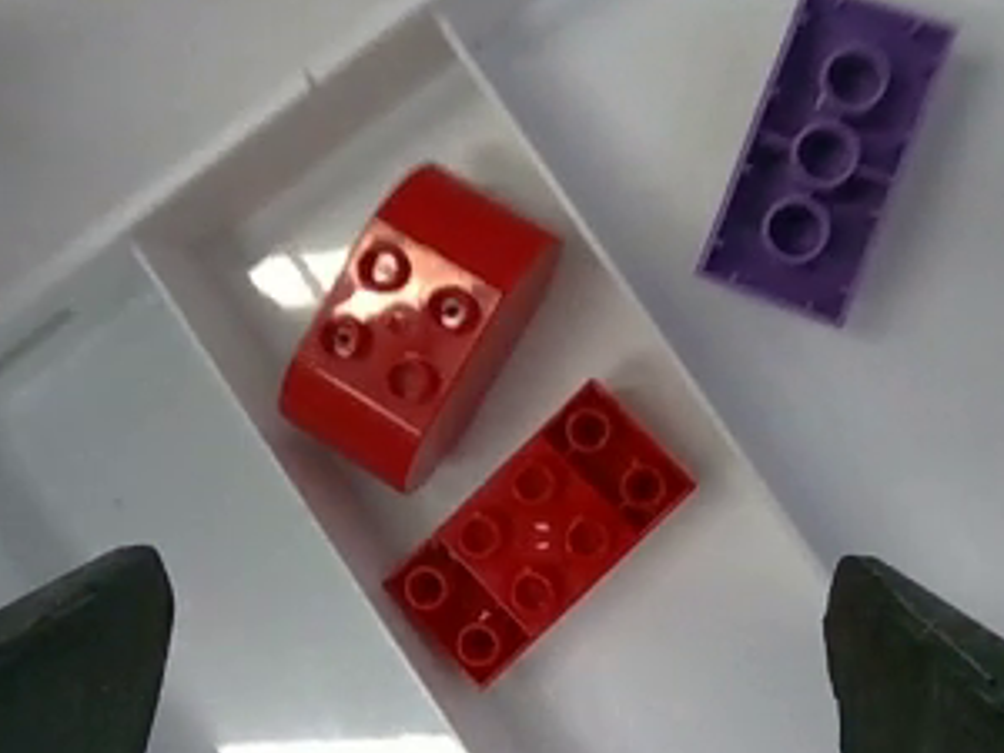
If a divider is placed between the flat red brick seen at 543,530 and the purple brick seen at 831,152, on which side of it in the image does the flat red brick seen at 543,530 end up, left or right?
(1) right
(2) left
2
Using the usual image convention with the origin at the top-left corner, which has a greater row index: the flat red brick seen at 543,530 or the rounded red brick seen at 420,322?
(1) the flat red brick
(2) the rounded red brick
1
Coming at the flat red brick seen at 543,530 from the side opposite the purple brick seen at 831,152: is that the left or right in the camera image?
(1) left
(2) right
1
